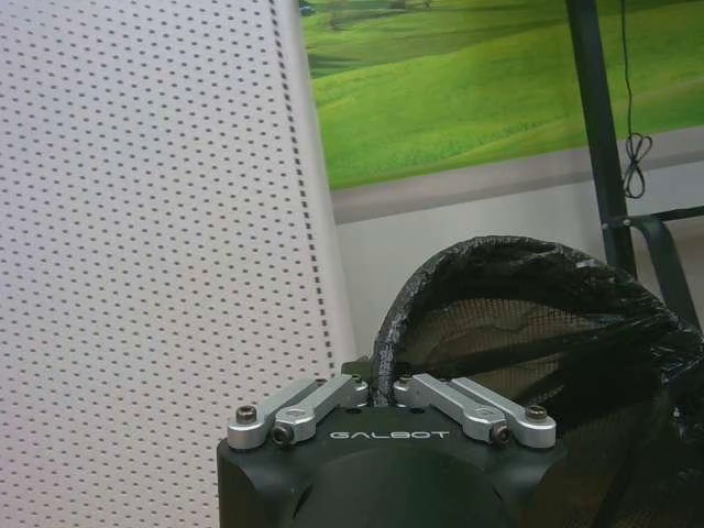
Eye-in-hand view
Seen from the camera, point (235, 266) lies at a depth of 17 in.
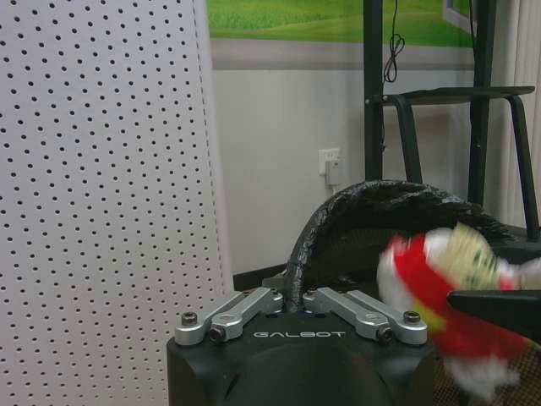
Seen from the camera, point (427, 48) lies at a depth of 39 in.
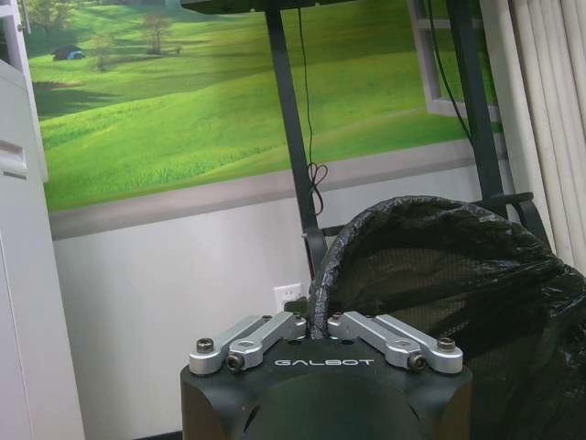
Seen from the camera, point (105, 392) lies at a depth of 35 in.
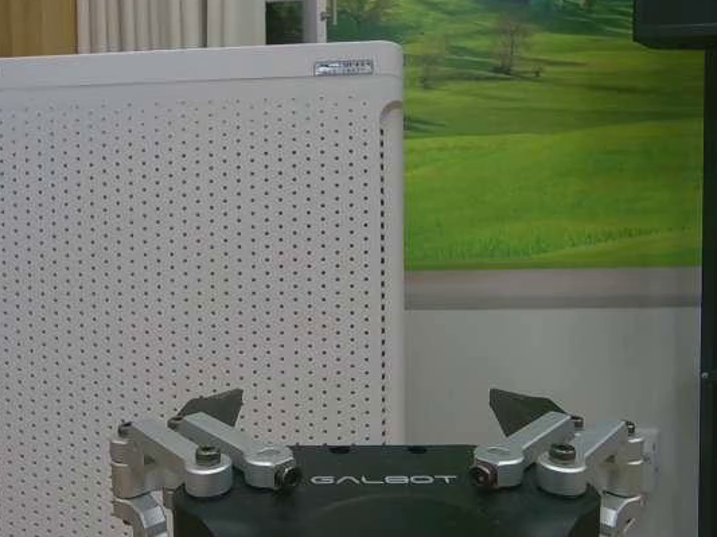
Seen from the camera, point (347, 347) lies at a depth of 20 in.
